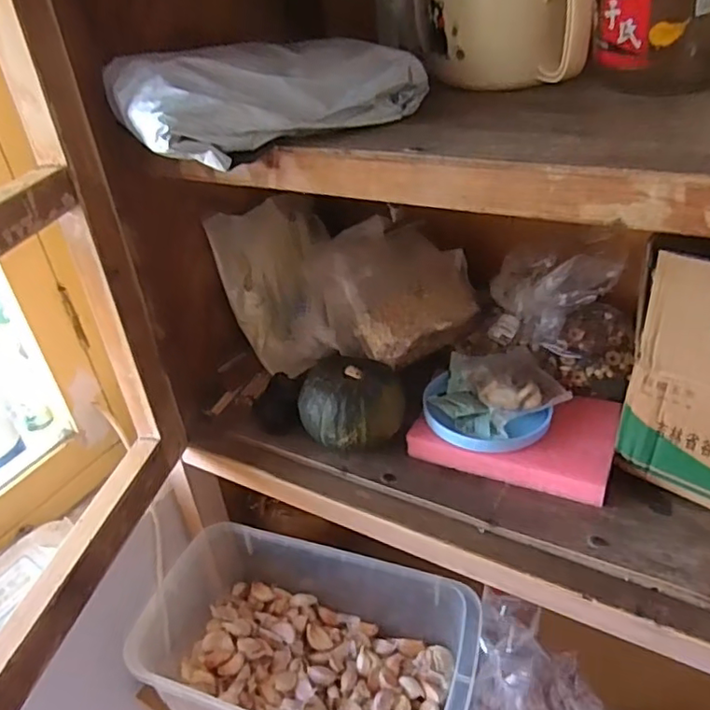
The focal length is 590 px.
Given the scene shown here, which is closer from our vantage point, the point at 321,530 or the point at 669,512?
the point at 669,512

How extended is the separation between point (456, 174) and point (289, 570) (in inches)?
21.56

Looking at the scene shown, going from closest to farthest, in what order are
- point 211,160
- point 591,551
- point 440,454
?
point 211,160, point 591,551, point 440,454

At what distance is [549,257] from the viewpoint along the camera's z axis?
24.98 inches

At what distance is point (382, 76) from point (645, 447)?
375 mm

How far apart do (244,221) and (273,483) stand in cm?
29.7

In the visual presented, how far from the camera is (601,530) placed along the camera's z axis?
0.49 meters

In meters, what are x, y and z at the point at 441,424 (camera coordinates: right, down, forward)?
(0.083, 0.068, 0.571)

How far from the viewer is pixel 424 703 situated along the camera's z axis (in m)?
0.60

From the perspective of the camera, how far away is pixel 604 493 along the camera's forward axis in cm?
51.5

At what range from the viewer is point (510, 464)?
53.7 cm

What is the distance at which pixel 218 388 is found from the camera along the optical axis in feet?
2.21

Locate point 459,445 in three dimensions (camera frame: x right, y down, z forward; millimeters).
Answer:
(98, 86, 559)

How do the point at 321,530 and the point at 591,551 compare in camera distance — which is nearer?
the point at 591,551

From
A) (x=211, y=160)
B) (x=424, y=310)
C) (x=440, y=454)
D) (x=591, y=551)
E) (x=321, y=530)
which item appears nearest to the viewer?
(x=211, y=160)

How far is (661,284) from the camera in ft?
1.44

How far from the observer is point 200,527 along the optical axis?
694 millimetres

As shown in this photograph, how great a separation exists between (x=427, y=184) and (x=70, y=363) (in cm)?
46.8

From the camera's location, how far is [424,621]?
69.4 centimetres

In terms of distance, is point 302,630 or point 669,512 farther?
point 302,630

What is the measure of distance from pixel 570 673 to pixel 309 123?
0.56 meters

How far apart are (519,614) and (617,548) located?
109 millimetres

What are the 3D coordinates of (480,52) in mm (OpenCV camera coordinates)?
(103, -249, 506)
